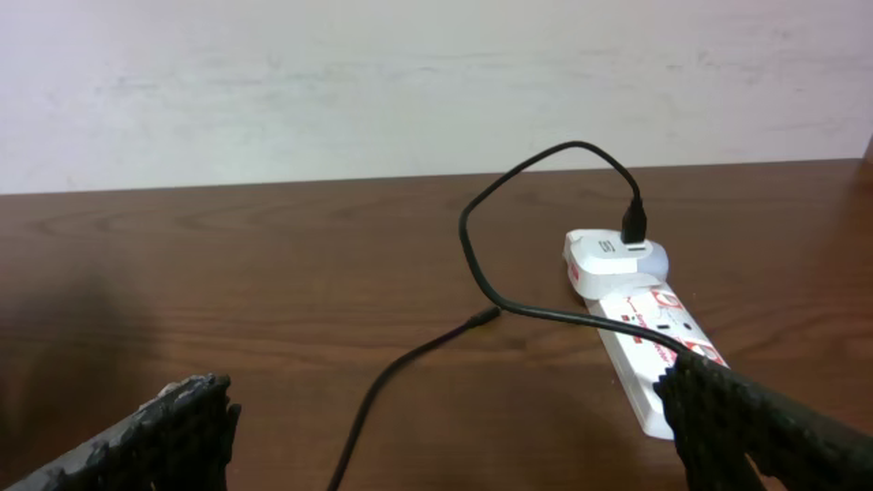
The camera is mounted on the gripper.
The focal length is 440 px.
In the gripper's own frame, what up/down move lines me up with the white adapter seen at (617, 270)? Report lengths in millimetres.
down 83 millimeters

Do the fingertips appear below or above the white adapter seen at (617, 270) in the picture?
below

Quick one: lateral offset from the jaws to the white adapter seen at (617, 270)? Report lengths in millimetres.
right 136 millimeters

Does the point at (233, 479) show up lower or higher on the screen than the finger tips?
lower

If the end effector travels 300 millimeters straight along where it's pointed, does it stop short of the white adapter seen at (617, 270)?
nope

